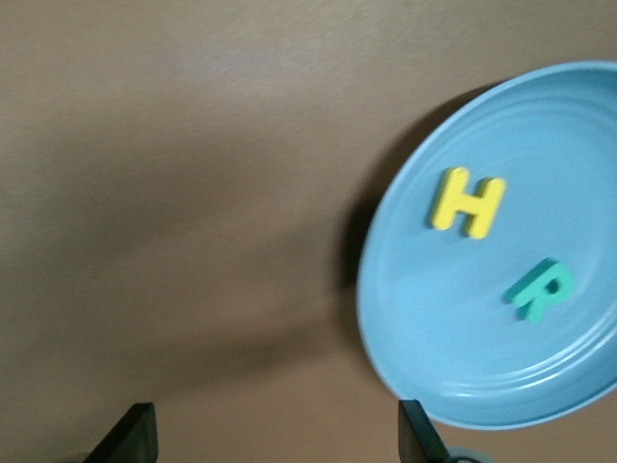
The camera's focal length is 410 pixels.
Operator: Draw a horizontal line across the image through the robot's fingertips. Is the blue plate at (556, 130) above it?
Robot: yes
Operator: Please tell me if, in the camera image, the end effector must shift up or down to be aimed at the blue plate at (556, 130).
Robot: up
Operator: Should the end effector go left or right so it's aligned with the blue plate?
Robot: right
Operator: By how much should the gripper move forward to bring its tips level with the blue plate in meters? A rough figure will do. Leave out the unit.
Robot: 0.05
